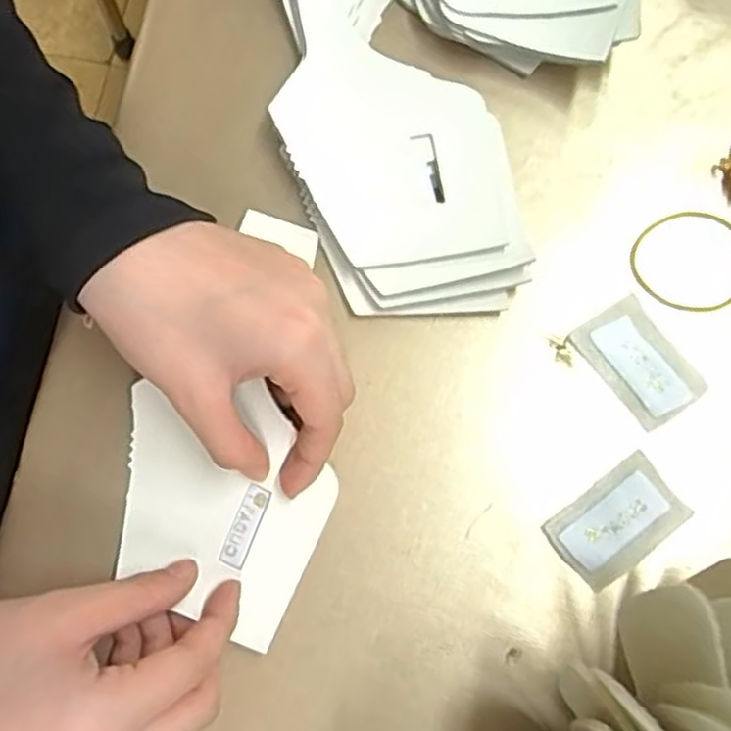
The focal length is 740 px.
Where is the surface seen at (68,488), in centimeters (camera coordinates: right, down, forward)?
(-12.9, 5.3, 32.0)

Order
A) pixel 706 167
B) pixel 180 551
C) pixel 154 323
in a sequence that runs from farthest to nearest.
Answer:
pixel 706 167 → pixel 180 551 → pixel 154 323

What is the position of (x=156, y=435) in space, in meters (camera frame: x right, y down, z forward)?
(-0.090, 0.030, 0.318)

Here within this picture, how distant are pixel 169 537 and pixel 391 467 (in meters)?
0.10

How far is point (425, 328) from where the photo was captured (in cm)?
33.2

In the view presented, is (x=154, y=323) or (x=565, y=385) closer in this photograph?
(x=154, y=323)

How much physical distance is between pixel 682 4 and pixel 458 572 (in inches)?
11.39

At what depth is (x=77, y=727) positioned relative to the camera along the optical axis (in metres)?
0.23

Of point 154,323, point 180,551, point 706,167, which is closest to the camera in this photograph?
point 154,323

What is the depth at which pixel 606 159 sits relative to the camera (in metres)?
0.34

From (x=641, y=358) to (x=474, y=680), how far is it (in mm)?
154

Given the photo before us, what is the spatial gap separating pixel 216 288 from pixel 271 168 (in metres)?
0.11

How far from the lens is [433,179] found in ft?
1.11

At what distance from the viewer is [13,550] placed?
1.026 feet

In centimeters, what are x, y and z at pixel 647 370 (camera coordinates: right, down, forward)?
(12.3, 0.2, 32.2)

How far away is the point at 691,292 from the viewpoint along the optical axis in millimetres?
327

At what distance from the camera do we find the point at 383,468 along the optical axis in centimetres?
31.8

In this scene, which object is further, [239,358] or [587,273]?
[587,273]

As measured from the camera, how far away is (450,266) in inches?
12.65

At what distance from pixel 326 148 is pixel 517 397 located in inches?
5.52

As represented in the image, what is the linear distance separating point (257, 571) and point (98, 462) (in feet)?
0.28

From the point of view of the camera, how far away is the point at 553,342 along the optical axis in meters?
0.33

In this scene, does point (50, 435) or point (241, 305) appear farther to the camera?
point (50, 435)
